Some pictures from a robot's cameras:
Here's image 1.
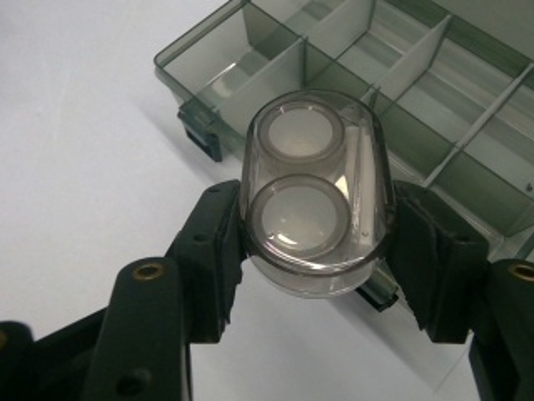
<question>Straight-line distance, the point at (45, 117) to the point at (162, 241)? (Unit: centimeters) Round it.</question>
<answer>12cm</answer>
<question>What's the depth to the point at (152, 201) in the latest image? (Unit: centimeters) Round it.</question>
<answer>21cm</answer>
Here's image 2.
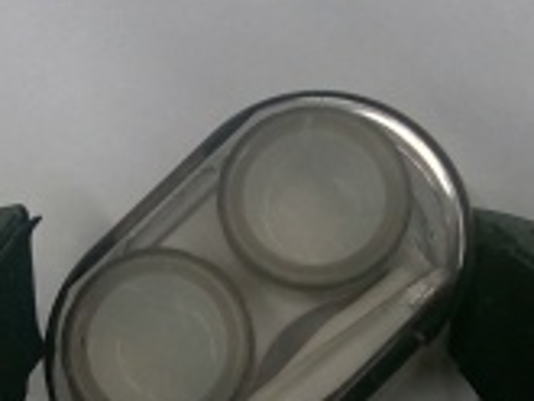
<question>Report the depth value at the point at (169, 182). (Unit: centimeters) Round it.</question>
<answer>10cm</answer>
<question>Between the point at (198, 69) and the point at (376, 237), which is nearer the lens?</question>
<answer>The point at (376, 237)</answer>
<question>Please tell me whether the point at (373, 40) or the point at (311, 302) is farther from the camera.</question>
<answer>The point at (373, 40)</answer>
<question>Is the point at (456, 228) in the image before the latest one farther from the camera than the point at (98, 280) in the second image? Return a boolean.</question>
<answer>False</answer>
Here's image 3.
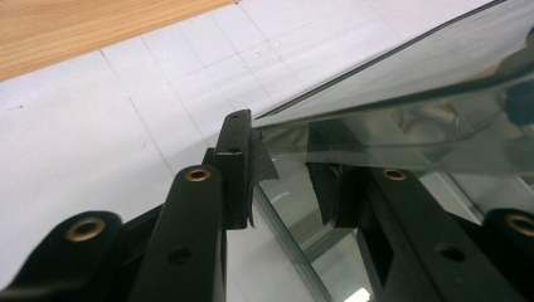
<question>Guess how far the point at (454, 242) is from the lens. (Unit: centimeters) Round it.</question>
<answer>6cm</answer>
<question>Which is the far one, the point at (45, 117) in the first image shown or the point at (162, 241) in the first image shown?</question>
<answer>The point at (45, 117) in the first image shown</answer>
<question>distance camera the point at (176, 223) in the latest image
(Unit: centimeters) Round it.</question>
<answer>6cm</answer>
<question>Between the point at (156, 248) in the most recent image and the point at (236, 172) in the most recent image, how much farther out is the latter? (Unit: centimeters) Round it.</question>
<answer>3cm</answer>
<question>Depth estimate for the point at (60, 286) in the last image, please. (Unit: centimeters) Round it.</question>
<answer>5cm</answer>
